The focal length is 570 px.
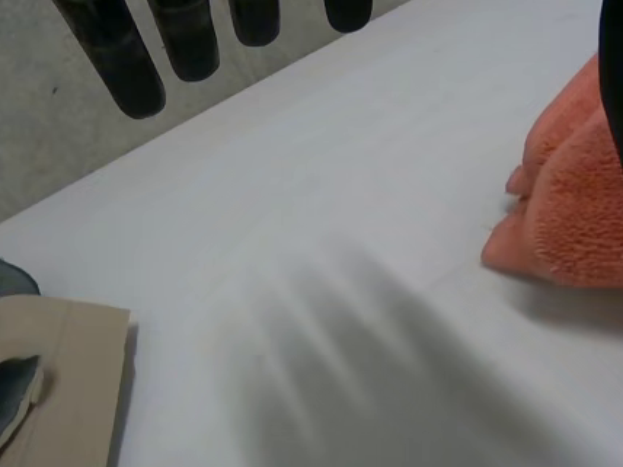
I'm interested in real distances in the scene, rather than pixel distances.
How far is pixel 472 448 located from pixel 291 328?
117mm

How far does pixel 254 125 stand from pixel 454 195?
31.8 cm

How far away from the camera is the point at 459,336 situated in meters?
0.225

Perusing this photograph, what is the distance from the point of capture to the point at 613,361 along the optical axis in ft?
0.605

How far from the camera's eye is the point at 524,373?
7.75 inches

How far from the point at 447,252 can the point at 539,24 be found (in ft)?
1.015

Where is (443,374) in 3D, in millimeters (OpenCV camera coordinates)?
(50, 54, 213)

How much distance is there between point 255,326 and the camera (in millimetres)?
293

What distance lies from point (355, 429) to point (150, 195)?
382mm

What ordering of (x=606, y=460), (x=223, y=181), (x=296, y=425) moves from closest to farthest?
(x=606, y=460) → (x=296, y=425) → (x=223, y=181)

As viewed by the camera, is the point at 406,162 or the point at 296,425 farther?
the point at 406,162

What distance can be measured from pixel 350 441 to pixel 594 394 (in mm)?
87

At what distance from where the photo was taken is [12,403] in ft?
0.806

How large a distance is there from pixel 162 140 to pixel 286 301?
461 mm

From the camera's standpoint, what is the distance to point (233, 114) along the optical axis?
2.173ft

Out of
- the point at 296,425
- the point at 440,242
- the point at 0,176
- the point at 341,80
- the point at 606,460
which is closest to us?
the point at 606,460

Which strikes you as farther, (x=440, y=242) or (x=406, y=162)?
(x=406, y=162)

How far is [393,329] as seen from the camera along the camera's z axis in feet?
0.806

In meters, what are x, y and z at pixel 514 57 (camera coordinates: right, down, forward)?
(0.161, -0.140, 0.440)

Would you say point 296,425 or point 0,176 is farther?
point 0,176

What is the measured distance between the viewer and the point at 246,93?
2.362 feet

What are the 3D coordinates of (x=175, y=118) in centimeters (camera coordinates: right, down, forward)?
(-16.7, -14.3, 73.2)

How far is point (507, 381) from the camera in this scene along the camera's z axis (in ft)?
0.647
